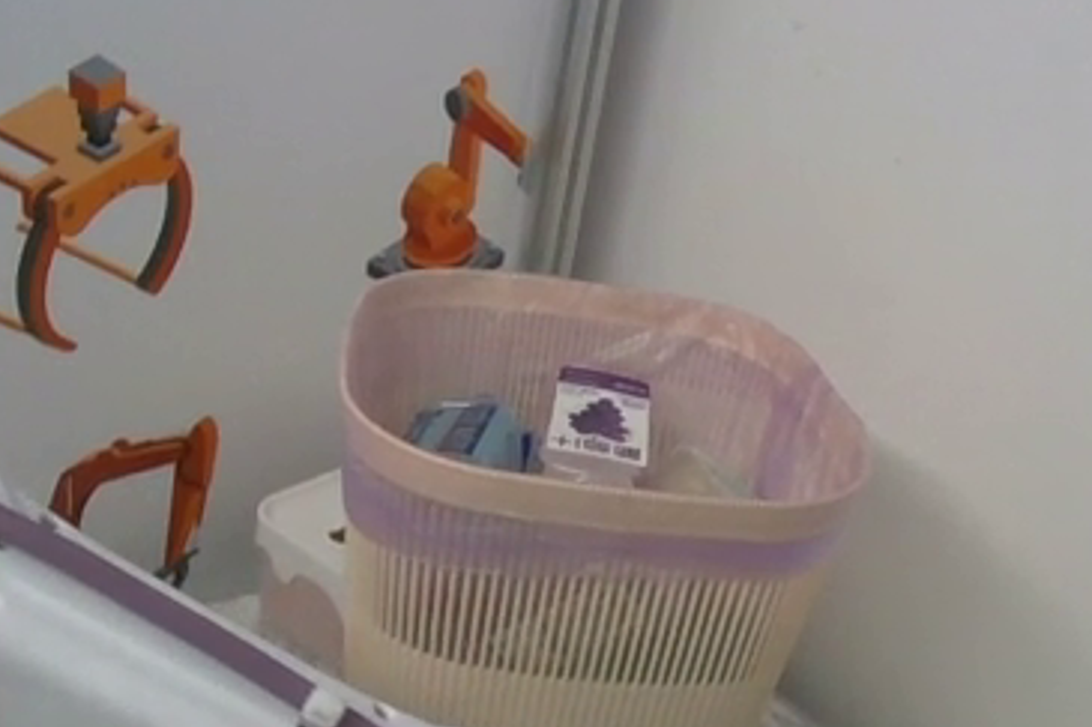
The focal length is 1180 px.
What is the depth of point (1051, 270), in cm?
70.9
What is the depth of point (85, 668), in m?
0.26
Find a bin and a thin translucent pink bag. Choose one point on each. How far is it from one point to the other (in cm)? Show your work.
Bin: pixel (546, 656), depth ~ 52.2 cm
Thin translucent pink bag: pixel (546, 531), depth ~ 48.2 cm
Difference across the image ~ 5.6 cm
Depth difference = 52.2 - 48.2 = 4.0 cm
Total distance = sqrt(difference across the image**2 + depth difference**2) = sqrt(5.6**2 + 4.0**2) = 6.9 cm
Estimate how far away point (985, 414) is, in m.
0.76
